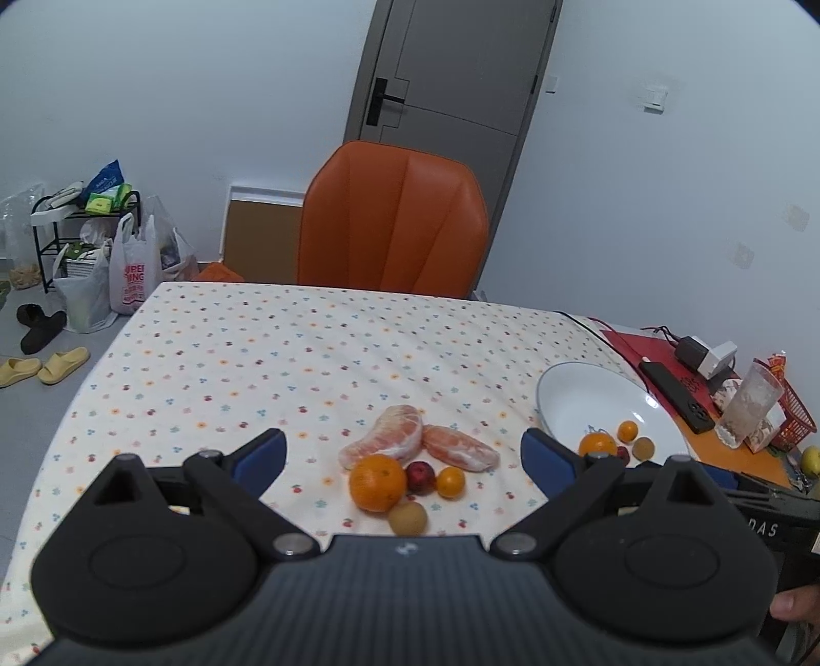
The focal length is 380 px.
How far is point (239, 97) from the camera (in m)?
1.350
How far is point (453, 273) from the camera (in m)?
0.981
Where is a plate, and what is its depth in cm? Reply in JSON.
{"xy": [579, 398], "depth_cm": 41.8}
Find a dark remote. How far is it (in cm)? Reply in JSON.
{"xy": [670, 387], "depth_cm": 50.8}
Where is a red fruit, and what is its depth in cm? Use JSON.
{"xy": [419, 473], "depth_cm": 28.3}
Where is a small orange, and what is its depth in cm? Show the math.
Pixel: (377, 484)
Endpoints: (356, 463), (396, 503)
Apparent span = √((396 - 356)² + (503 - 463)²) = 57 px
True span ≈ 3.9 cm
Distance = focal length × true span / apparent span = 380 × 3.9 / 57 = 26.0 cm
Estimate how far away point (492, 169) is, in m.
1.801
